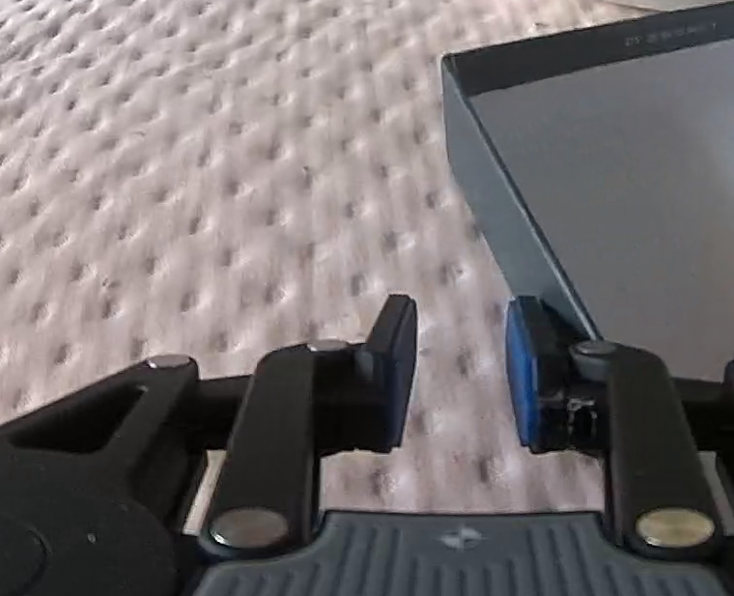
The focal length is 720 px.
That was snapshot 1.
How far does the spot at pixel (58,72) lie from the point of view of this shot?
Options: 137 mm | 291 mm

291 mm

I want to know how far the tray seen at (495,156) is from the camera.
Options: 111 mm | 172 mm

172 mm

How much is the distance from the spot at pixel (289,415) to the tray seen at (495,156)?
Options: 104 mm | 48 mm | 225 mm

104 mm

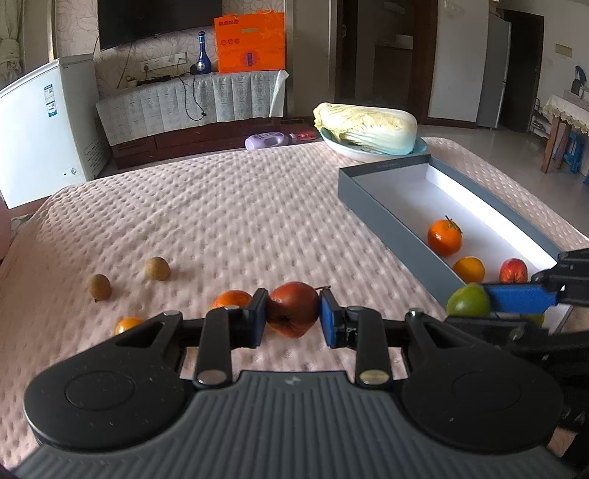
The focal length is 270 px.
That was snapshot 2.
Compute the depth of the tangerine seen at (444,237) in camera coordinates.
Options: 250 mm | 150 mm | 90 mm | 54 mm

250 mm

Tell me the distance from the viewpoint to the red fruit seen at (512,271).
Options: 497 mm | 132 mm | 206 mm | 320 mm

206 mm

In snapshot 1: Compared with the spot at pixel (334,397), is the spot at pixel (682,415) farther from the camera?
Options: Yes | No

No

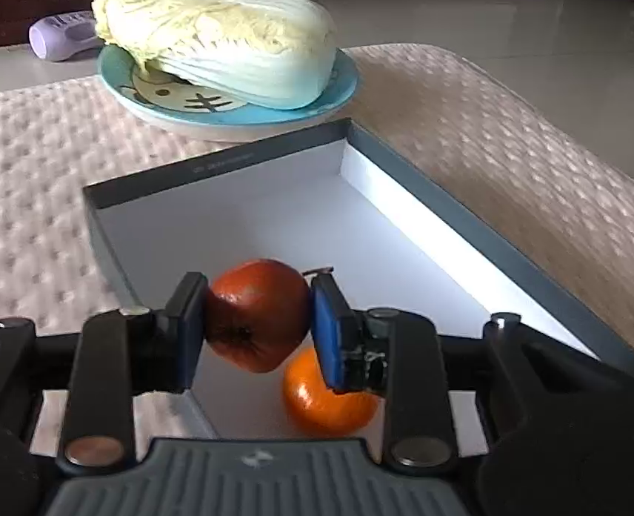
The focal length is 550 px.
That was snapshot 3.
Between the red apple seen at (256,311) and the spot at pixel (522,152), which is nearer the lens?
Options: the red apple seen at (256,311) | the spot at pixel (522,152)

the red apple seen at (256,311)

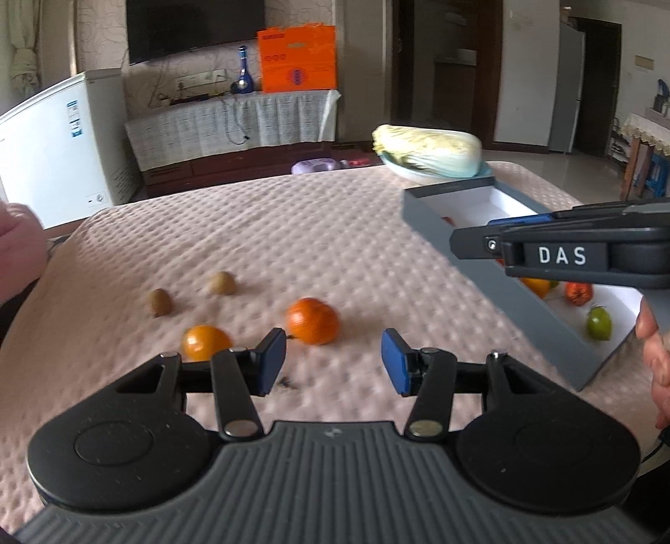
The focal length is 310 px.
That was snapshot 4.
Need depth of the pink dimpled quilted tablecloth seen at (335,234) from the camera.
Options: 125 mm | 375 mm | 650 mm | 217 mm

375 mm

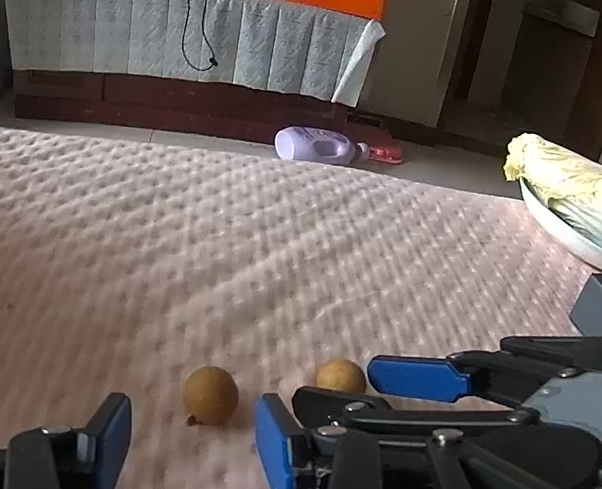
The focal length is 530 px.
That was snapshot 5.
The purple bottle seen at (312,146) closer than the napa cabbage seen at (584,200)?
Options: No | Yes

No

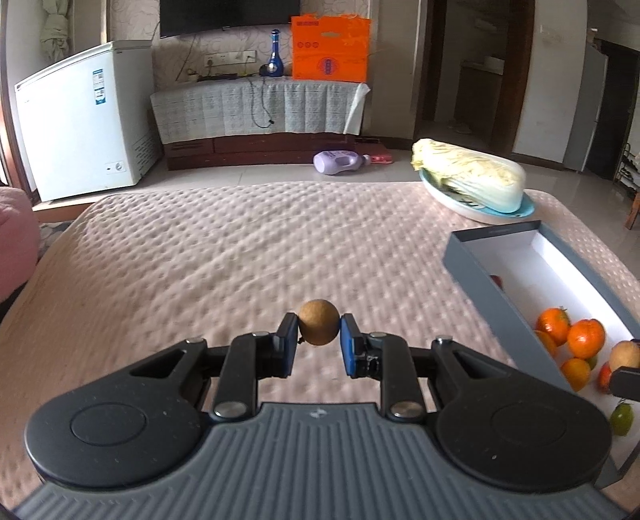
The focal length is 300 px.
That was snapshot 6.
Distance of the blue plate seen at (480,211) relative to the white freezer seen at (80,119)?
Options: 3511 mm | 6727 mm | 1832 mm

1832 mm

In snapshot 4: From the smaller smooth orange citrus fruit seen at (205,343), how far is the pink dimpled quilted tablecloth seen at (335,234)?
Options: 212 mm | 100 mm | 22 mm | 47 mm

212 mm

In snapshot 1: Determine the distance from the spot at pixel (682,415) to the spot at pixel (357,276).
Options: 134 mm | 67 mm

134 mm

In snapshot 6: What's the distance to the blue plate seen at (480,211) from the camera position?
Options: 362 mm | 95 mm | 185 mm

362 mm

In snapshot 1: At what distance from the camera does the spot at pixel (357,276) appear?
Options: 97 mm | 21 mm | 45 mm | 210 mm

210 mm

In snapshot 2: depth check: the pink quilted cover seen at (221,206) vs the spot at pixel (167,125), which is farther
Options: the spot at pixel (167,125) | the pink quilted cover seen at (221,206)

the spot at pixel (167,125)

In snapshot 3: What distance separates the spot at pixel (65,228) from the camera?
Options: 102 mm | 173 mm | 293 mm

293 mm

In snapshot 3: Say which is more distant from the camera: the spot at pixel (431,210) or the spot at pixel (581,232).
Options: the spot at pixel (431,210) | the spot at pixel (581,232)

the spot at pixel (581,232)

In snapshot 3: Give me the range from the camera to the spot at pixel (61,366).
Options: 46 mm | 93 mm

93 mm

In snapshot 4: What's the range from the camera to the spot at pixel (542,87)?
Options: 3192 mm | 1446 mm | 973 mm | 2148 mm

2148 mm

